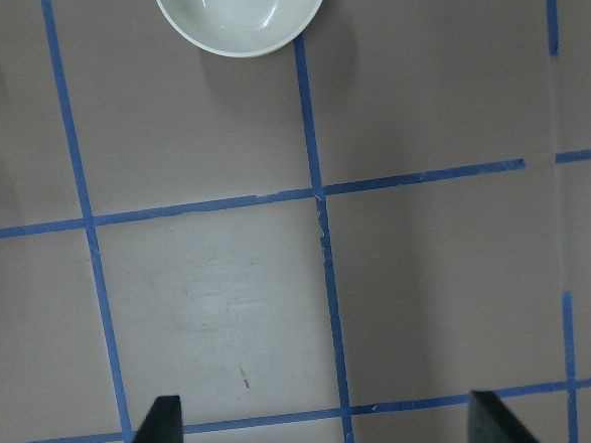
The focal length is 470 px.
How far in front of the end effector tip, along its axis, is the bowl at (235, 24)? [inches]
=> 12.3 in
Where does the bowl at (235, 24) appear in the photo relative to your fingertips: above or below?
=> above
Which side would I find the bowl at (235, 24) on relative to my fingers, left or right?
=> left
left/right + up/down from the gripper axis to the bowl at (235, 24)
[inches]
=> left: 2.5 in / up: 8.9 in
